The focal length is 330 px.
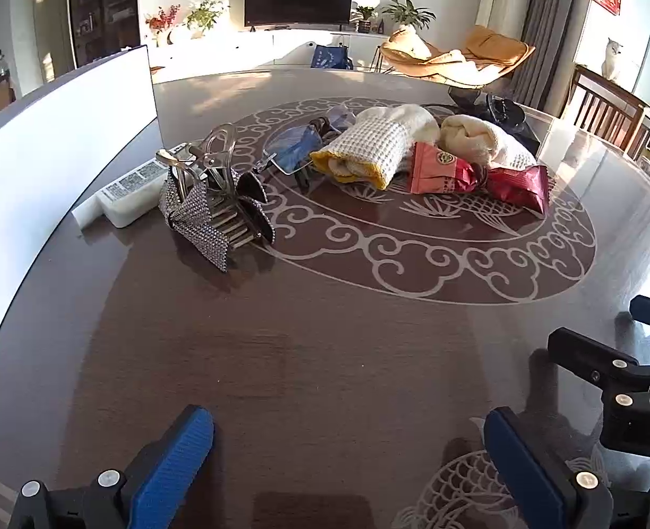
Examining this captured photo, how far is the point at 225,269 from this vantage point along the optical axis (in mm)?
162

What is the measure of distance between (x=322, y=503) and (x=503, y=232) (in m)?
0.20

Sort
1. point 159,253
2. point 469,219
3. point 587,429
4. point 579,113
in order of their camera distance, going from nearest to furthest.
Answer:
point 587,429 < point 159,253 < point 469,219 < point 579,113

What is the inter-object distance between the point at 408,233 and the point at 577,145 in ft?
1.59

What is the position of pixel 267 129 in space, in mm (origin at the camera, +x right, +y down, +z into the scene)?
(-56, -132, 295)

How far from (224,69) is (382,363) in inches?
119.30

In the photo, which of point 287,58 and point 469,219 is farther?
point 287,58

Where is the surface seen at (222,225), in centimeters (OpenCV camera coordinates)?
(-5.5, -2.2, 17.0)

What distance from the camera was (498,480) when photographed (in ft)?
0.30

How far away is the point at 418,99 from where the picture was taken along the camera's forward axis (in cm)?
41.3

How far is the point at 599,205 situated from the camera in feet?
0.87

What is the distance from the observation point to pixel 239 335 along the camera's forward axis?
0.14m

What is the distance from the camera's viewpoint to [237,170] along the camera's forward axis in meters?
0.24

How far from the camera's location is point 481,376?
0.13 meters

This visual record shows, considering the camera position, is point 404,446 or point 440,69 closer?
point 404,446

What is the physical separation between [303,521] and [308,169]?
0.22 m

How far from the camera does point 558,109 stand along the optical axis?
6.130 ft

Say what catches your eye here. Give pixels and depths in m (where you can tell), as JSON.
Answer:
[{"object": "large white board", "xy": [35, 160]}, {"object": "dark round table", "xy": [332, 351], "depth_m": 0.134}, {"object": "sparkly hair clip", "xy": [210, 208]}, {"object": "white packet", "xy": [128, 195], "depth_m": 0.187}, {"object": "blue cloth", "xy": [295, 147], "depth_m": 0.229}]
